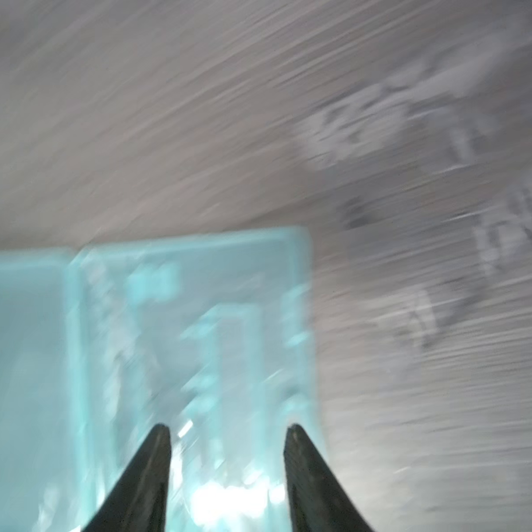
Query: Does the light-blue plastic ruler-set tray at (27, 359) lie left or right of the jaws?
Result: left
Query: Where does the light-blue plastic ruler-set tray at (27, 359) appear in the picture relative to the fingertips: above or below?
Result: above
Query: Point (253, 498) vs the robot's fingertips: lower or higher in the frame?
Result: lower
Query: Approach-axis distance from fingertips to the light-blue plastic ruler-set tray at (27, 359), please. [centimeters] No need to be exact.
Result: 12
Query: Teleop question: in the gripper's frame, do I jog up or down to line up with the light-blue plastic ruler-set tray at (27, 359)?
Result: down
